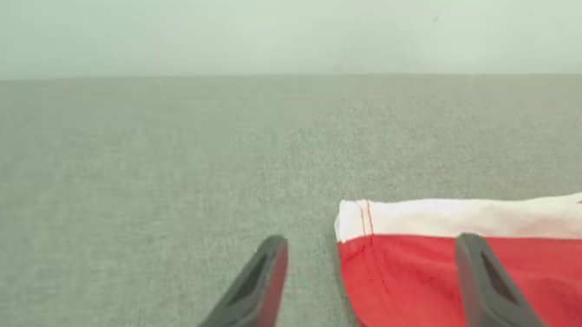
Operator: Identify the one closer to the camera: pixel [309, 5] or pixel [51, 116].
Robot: In this photo, of pixel [309, 5] and pixel [51, 116], the one closer to the camera is pixel [51, 116].
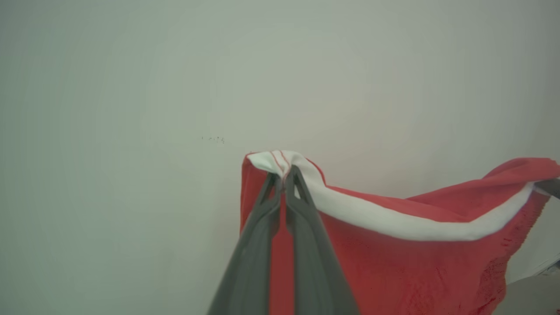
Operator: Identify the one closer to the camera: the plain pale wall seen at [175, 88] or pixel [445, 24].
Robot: In this photo, of the plain pale wall seen at [175, 88] and pixel [445, 24], the one closer to the camera is the plain pale wall seen at [175, 88].
